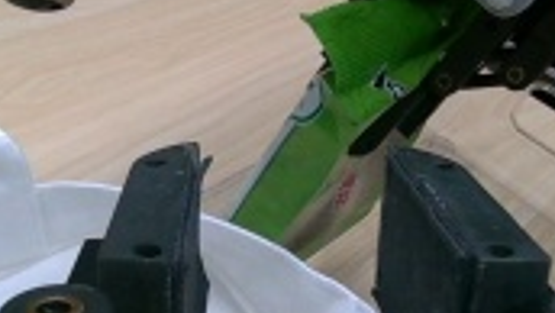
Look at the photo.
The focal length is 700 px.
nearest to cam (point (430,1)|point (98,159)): point (430,1)
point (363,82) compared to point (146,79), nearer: point (363,82)
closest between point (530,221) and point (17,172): point (17,172)
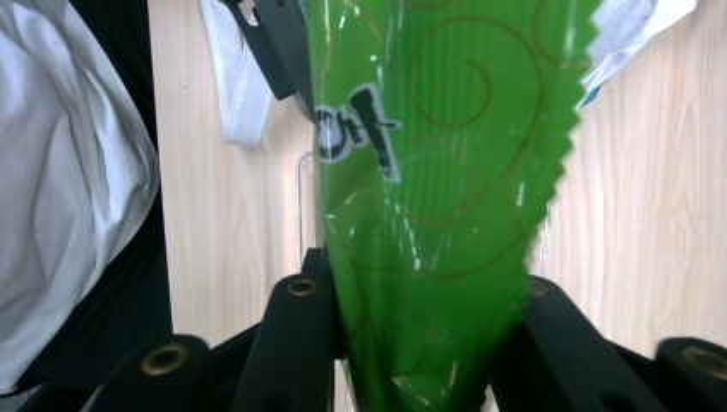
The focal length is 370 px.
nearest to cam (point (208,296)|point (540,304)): point (540,304)
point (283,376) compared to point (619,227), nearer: point (283,376)
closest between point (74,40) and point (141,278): point (74,40)
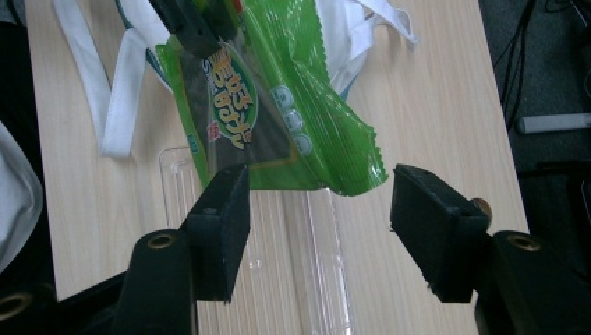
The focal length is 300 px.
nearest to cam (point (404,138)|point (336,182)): point (336,182)
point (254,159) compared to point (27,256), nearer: point (254,159)
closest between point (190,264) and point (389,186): point (190,264)
